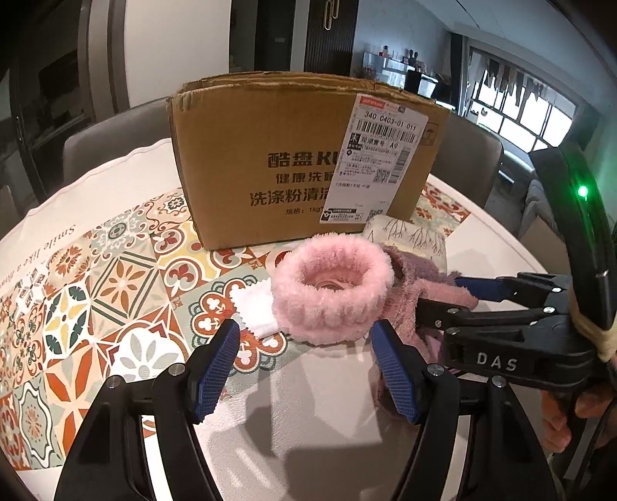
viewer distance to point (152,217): 25.0cm.
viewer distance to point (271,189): 18.1cm.
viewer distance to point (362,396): 14.2cm.
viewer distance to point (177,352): 15.1cm.
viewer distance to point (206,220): 18.7cm.
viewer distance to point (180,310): 17.4cm.
